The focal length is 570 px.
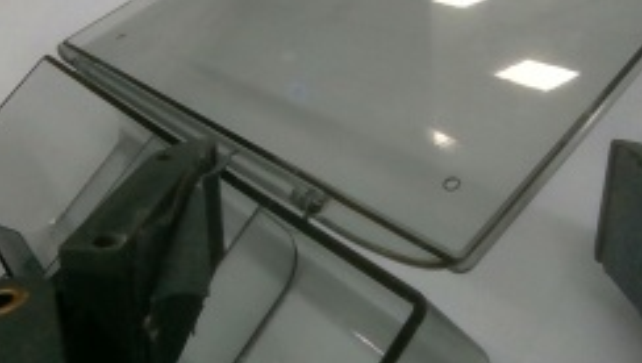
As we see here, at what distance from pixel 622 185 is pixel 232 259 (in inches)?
4.25

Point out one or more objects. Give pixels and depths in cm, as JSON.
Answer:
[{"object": "lid", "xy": [419, 56], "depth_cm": 16.8}]

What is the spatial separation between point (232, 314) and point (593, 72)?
112 millimetres

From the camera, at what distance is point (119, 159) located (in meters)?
0.225

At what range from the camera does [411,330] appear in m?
0.083

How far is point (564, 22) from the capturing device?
0.145 m

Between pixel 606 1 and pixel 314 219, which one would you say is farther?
pixel 606 1

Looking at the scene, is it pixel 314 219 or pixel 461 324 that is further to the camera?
pixel 461 324

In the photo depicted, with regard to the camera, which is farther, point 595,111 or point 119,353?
point 595,111

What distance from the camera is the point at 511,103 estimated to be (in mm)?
135

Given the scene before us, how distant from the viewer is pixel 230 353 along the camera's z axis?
0.153 meters

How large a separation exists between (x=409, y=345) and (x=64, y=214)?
0.182m

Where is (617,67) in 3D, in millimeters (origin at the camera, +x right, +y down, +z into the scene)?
(72, -28, 133)

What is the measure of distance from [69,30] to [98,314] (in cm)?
29.4

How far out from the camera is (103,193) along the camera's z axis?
21.9 cm

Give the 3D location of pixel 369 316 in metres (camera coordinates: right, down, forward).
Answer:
(0.012, 0.032, 0.138)

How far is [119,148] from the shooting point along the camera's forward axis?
8.99 inches

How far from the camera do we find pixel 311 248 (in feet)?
0.509
